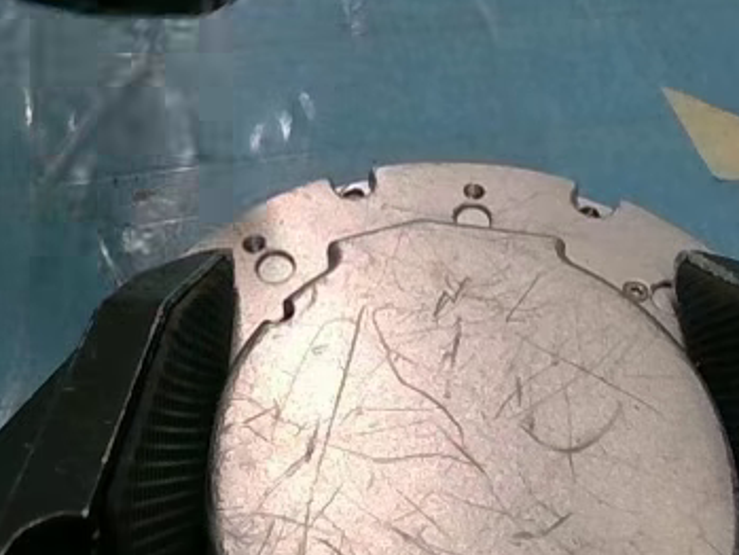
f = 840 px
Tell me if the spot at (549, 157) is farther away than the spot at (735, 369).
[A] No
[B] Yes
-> B
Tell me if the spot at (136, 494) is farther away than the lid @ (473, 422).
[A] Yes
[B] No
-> B
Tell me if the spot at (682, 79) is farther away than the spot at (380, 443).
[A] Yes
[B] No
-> A
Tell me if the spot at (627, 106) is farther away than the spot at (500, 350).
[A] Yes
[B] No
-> A
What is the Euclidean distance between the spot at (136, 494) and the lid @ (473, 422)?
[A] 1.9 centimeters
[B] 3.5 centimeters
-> B
